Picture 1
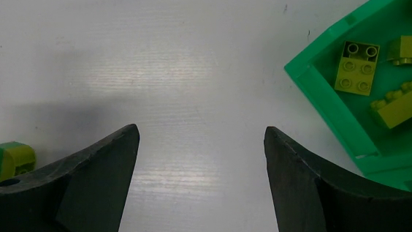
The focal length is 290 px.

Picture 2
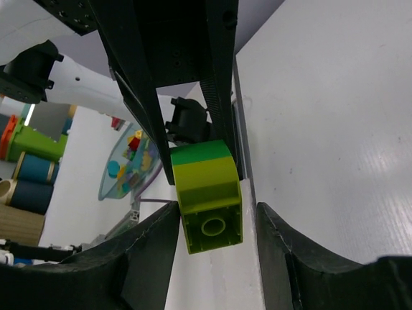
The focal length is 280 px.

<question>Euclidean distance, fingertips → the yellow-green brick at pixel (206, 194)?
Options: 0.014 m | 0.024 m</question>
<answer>0.014 m</answer>
